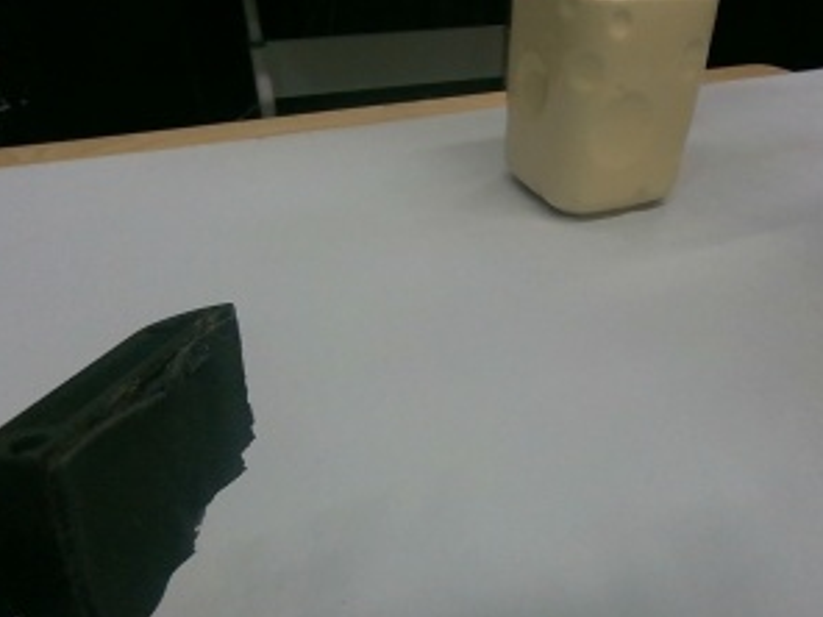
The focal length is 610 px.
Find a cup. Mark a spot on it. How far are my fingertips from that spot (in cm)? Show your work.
Where the fingertips would meet: at (538, 349), depth ≈ 11.4 cm
Cup: at (610, 31), depth ≈ 26.9 cm
Ahead = object depth - fingertip depth = 26.9 - 11.4 = 15.5 cm
Right of the fingertips ≈ 4.6 cm
Down from the fingertips ≈ -13.1 cm
Distance = sqrt(ahead^2 + right^2 + down^2) = sqrt(15.5^2 + 4.6^2 + (-13.1)^2) = 20.8 cm
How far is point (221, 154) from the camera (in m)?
0.384
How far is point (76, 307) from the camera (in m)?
0.250
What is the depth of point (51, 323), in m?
0.241
